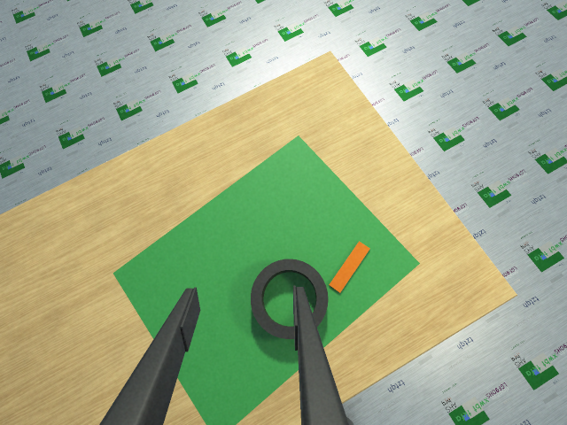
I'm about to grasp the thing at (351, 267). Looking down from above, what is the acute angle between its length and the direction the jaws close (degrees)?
53°
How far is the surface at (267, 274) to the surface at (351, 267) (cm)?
12 centimeters
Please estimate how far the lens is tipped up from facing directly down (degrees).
18°
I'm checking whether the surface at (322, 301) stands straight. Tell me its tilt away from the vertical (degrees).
90°
